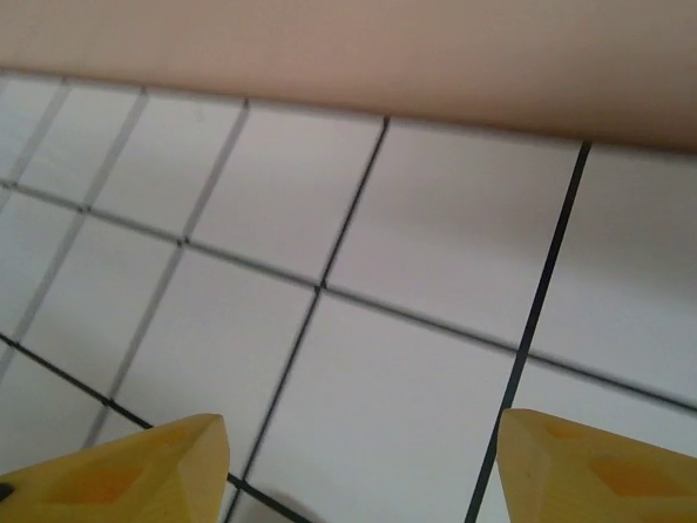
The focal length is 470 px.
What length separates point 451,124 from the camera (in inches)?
9.40

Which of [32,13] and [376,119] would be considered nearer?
[376,119]

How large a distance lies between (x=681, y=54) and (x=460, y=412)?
0.508ft

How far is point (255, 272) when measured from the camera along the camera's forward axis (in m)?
0.25

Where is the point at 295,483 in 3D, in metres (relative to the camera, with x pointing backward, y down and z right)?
(-0.205, 0.099, -0.024)

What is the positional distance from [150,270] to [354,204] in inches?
5.28

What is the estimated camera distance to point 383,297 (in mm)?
220

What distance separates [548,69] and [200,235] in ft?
0.66

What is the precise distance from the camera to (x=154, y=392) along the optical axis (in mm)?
251

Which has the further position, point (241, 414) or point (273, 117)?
point (273, 117)

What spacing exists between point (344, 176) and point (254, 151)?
0.07 m

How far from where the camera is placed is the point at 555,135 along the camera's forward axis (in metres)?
0.22

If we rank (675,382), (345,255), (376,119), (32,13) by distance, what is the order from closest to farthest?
(675,382) < (345,255) < (376,119) < (32,13)

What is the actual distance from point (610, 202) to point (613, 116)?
0.04 meters

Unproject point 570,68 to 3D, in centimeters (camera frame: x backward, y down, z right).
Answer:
(-18.4, -7.7, 8.9)

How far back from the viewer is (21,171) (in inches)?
14.59

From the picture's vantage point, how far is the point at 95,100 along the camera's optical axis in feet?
1.20

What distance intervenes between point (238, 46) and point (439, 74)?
11.6 cm

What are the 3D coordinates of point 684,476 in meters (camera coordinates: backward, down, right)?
(-0.063, 0.030, 0.047)

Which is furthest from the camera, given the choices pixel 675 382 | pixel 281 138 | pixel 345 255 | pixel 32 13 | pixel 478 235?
pixel 32 13

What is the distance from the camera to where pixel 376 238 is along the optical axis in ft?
0.76

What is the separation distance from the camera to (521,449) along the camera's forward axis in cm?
8.0

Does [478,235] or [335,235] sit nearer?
[478,235]
